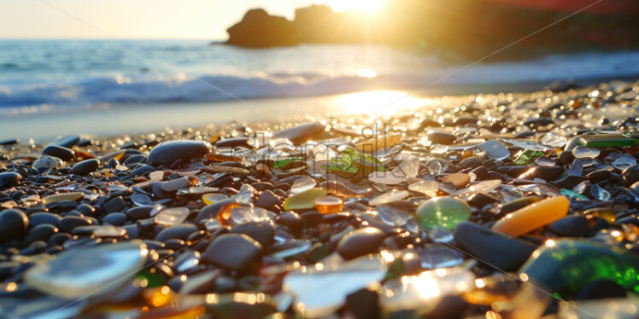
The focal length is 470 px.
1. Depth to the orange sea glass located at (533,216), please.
Approx. 22.2 cm.
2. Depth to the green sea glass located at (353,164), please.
Approx. 32.0 cm.
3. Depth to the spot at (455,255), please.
Approx. 20.9 cm.
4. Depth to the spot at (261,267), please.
Approx. 20.7 cm.
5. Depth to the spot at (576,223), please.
Approx. 21.9 cm.
